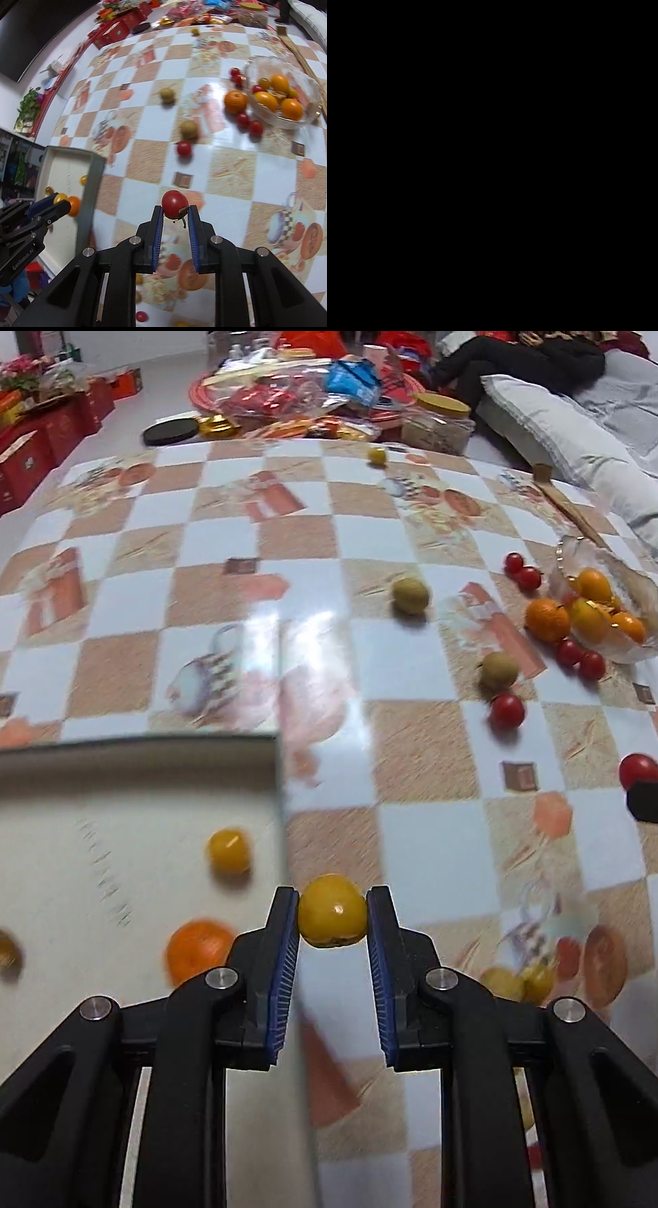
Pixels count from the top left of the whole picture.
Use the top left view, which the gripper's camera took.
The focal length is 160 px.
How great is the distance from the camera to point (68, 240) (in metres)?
0.256

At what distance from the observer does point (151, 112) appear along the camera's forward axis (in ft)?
0.857

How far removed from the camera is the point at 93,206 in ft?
0.824

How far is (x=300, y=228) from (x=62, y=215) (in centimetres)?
30.9

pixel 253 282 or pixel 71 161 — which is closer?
pixel 253 282

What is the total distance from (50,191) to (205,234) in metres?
0.369

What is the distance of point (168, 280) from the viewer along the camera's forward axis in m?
0.176

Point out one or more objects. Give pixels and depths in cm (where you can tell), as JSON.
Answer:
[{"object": "tray", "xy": [59, 150]}, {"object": "red tomato", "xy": [174, 203], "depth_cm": 11.1}, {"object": "checkered table", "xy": [236, 163], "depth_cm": 18.8}]

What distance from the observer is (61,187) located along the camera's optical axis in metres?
0.297

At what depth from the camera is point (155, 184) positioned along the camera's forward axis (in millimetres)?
222

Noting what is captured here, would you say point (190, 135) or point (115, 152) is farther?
point (115, 152)

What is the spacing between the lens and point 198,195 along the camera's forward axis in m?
0.196

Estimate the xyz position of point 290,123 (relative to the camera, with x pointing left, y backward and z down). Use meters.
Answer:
(-0.150, -0.135, -0.051)

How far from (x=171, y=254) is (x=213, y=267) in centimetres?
15.1

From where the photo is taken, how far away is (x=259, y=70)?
178mm

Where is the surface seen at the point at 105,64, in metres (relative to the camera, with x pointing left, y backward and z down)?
(0.186, -0.388, -0.311)

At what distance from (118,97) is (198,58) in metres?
0.190
